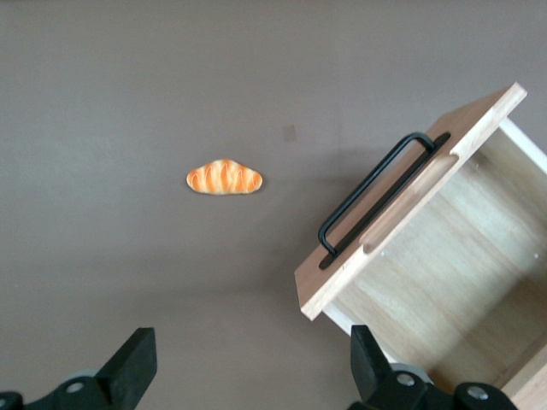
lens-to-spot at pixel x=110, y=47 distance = 60 cm
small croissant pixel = x=224, y=178
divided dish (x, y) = can't see any divided dish
